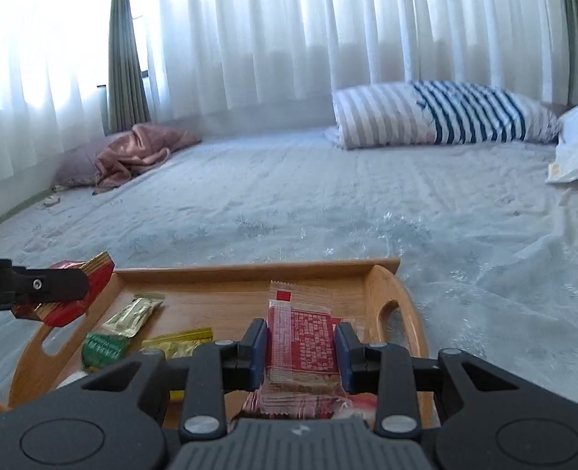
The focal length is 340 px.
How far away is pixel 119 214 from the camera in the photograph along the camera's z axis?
0.716m

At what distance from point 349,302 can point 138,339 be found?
212mm

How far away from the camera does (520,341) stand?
0.227 m

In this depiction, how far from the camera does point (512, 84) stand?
48.00 inches

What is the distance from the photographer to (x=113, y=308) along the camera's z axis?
353 millimetres

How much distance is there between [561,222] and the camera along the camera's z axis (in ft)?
1.379

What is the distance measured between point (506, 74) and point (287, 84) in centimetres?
105.1

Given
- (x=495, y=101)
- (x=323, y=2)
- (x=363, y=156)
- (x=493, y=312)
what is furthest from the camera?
(x=323, y=2)

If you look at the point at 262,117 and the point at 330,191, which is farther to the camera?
the point at 262,117

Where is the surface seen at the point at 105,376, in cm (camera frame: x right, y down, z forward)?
(-4.8, 3.6, 7.2)

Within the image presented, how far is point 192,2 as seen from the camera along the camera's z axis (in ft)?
4.395

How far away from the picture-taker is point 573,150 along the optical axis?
0.656 metres

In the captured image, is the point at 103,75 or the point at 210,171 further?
the point at 103,75

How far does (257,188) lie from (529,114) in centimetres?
101.6

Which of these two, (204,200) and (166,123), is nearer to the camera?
(204,200)

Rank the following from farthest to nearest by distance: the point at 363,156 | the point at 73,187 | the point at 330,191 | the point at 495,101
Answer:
1. the point at 73,187
2. the point at 495,101
3. the point at 363,156
4. the point at 330,191

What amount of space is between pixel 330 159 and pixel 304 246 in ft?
1.756

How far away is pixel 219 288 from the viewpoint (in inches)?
14.53

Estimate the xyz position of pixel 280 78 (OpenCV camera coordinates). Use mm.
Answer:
(-45, -738, 1472)

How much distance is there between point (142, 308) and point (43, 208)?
0.929 meters

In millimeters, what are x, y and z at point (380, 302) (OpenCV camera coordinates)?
(83, 61, 295)

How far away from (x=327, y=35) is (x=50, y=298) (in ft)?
5.086

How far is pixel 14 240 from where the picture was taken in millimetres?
672
